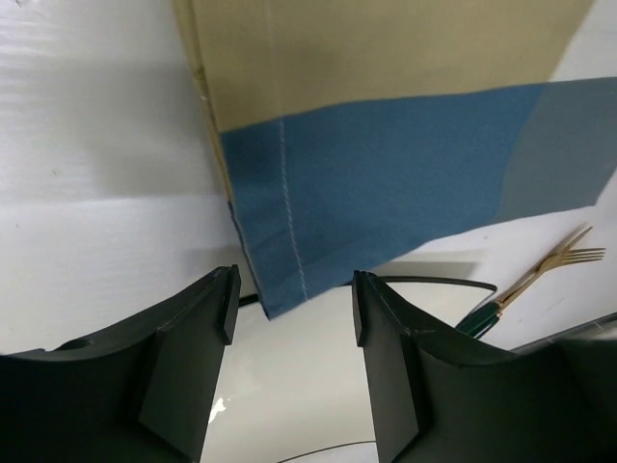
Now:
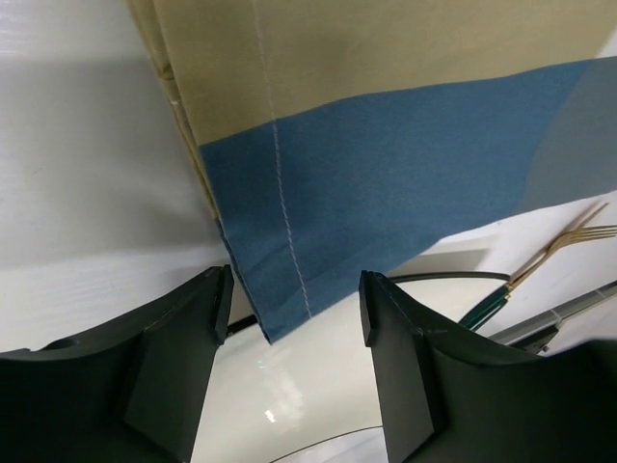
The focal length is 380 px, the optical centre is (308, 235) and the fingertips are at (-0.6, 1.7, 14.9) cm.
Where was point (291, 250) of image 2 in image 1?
[291, 235]
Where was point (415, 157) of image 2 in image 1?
[400, 161]
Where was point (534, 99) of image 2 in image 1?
[500, 114]
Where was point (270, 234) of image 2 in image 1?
[274, 219]
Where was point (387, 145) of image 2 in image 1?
[375, 147]
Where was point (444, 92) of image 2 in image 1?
[422, 103]
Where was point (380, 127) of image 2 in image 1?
[369, 131]
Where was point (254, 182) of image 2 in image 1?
[263, 170]
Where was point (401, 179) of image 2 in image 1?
[388, 180]
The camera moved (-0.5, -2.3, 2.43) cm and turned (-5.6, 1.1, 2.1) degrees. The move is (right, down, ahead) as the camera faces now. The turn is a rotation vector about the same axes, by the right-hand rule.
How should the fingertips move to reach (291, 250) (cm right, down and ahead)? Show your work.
Match in image 1: (291, 235)
Lens distortion: small
Corrected for the turn = (291, 235) rotated by (5.6, -1.1, -2.1) degrees = (283, 198)
Shift in y = 198 - 250 = -52 px
Pixels from centre = 198 - 235 = -37 px
Depth = (focal length * move down - pixels from centre * move ahead) / shift = (380 * (-2.3) - (-37) * 2.43) / (-52) = (-874 - (-89.91)) / (-52) = -784.09 / (-52) = 15.1 cm
Right of the camera = (x - centre x) * depth / focal length = (291 - 308) * 15.1 / 380 = -0.7 cm
Down from the camera = (y - centre y) * depth / focal length = (250 - 235) * 15.1 / 380 = 0.6 cm
Offset = (right, down, depth) - fingertips = (-0.7, 0.6, 15.1) - (-0.6, 1.7, 14.9) = (-0.1, -1.1, 0.2) cm
Would the fingertips close on that exact spot? maybe
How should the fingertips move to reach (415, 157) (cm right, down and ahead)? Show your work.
Match in image 1: (400, 161)
Lens distortion: small
Corrected for the turn = (400, 161) rotated by (5.6, -1.1, -2.1) degrees = (391, 119)
Shift in y = 119 - 157 = -38 px
Pixels from centre = 119 - 235 = -116 px
Depth = (focal length * move down - pixels from centre * move ahead) / shift = (380 * (-2.3) - (-116) * 2.43) / (-38) = (-874 - (-281.88)) / (-38) = -592.12 / (-38) = 15.6 cm
Right of the camera = (x - centre x) * depth / focal length = (415 - 308) * 15.6 / 380 = 4.4 cm
Down from the camera = (y - centre y) * depth / focal length = (157 - 235) * 15.6 / 380 = -3.2 cm
Offset = (right, down, depth) - fingertips = (4.4, -3.2, 15.6) - (-0.6, 1.7, 14.9) = (5.0, -4.9, 0.7) cm
Would the fingertips close on that exact spot? no
